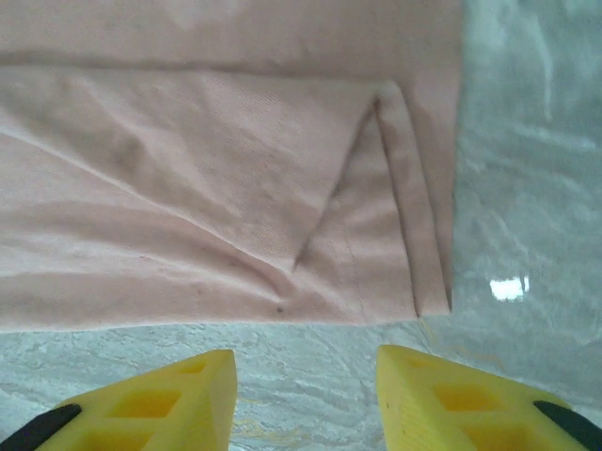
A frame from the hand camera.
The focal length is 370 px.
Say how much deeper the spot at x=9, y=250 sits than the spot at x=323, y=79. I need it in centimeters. Roughly 6.0 cm.
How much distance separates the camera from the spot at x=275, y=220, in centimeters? Roughly 14.7 cm.
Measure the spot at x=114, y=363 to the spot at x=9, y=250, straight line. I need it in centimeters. Roughly 7.9 cm.
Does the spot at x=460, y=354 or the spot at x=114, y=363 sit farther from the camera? The spot at x=114, y=363.
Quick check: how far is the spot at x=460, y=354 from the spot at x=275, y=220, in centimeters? Roughly 9.3 cm.
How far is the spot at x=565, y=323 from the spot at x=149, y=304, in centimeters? Roughly 17.7 cm.
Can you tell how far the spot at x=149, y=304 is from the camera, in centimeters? Roughly 17.7 cm.
